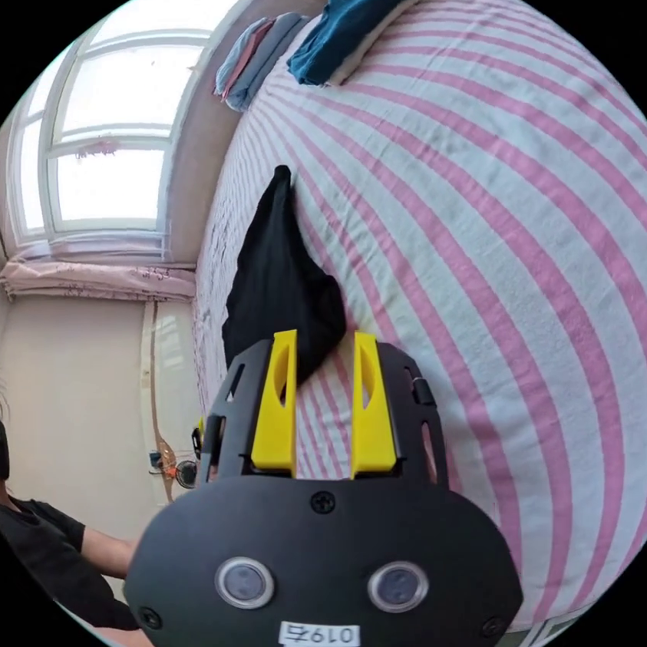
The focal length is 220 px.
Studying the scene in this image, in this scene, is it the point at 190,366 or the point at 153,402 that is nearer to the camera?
the point at 153,402

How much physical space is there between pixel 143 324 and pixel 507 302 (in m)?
3.219

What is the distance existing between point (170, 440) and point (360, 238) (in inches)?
101.82

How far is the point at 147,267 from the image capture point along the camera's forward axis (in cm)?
215.6

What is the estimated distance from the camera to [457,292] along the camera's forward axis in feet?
0.491

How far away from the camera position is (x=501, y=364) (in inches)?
4.72

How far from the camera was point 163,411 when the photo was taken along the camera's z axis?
185.2 cm

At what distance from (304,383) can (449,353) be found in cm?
23.3

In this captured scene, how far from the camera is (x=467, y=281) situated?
142 mm

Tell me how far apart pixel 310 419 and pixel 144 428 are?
8.175 ft

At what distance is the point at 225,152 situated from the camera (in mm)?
1567

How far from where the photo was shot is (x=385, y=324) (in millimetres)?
215

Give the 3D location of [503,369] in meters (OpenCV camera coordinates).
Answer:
(0.128, 0.031, 0.118)

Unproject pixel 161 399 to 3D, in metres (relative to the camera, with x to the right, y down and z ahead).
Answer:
(-1.825, 0.821, 1.915)

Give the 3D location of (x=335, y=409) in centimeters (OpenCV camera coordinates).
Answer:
(1.6, 11.3, 27.0)

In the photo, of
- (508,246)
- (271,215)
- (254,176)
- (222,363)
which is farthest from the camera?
(222,363)

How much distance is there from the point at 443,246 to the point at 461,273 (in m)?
0.029

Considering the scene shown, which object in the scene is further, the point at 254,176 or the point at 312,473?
the point at 254,176

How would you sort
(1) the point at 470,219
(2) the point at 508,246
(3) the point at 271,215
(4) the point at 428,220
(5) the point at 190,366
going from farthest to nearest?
1. (5) the point at 190,366
2. (3) the point at 271,215
3. (4) the point at 428,220
4. (1) the point at 470,219
5. (2) the point at 508,246

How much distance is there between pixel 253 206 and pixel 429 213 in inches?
24.49

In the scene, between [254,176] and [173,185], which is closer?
[254,176]

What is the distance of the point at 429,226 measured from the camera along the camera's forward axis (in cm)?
16.8

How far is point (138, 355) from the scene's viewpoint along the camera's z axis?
6.579 feet
